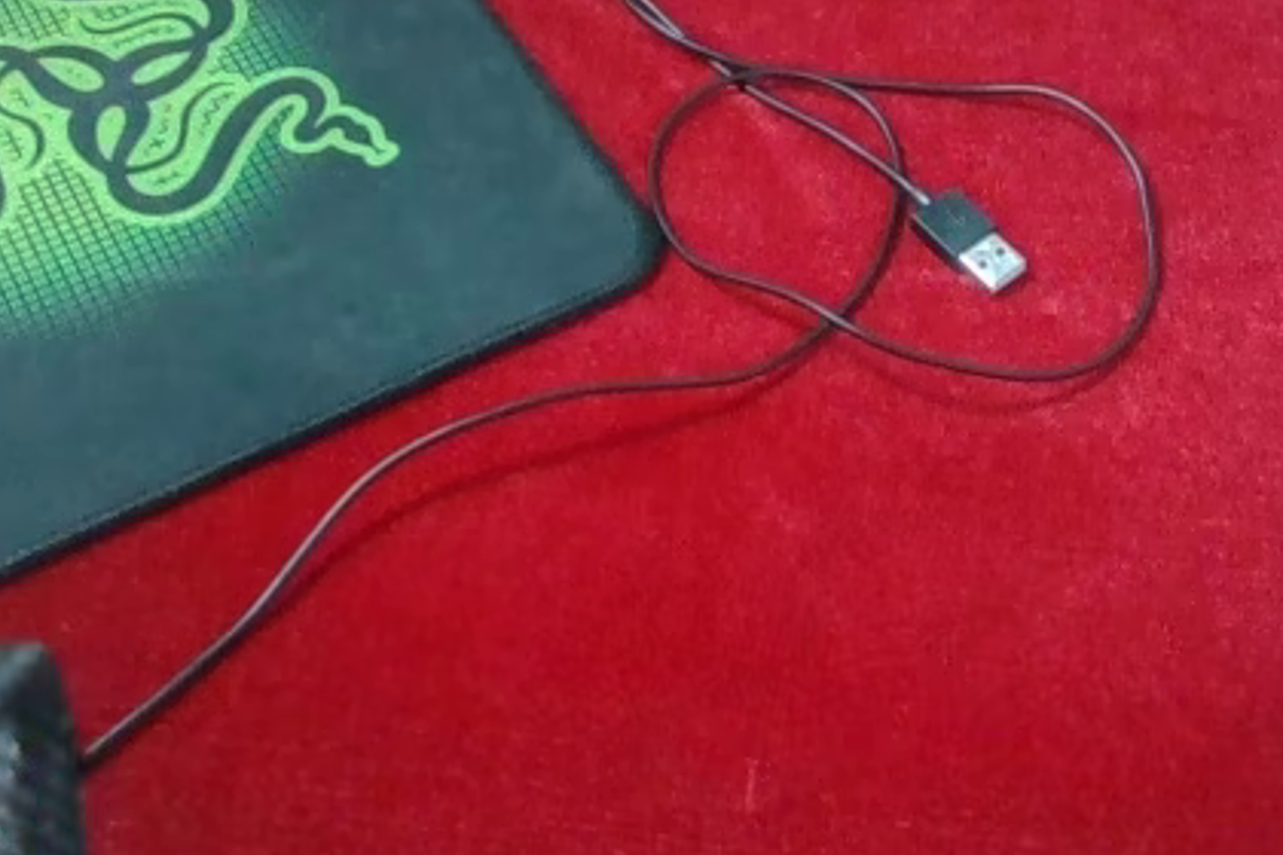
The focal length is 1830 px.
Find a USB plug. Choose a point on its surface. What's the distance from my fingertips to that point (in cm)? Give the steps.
Where the fingertips would meet: at (786, 773), depth ≈ 12.0 cm
USB plug: at (954, 227), depth ≈ 46.3 cm
Ahead = object depth − fingertip depth = 46.3 − 12.0 = 34.3 cm
Right of the fingertips ≈ 5.6 cm
Down from the fingertips ≈ -4.9 cm
Straight-line distance = √(ahead² + right² + down²) = √(34.3² + 5.6² + (-4.9)²) = 35.1 cm
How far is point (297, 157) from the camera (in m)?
0.494
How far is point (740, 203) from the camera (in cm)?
47.9
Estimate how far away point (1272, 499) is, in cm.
41.3
